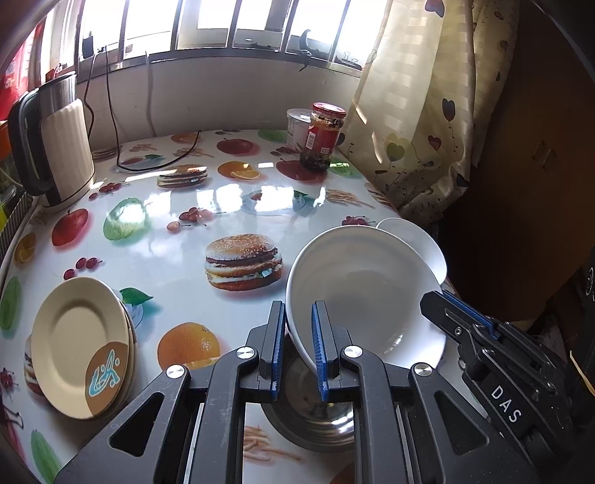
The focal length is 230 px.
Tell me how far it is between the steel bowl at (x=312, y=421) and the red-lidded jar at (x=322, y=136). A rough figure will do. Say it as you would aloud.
Four hundred twenty-nine millimetres.
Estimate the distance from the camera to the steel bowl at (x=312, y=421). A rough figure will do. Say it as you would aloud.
One hundred sixty-two millimetres.
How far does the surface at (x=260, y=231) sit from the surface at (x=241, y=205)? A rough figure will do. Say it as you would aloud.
Sixty-one millimetres.
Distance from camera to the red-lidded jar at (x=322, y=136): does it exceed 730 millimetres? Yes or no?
No.
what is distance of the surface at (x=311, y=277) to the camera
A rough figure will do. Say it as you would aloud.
One hundred forty millimetres.
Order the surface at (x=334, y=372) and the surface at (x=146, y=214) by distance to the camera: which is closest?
The surface at (x=334, y=372).
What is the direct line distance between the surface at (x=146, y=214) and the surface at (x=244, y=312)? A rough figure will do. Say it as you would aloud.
Two hundred nine millimetres.
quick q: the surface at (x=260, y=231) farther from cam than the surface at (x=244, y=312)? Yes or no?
Yes.
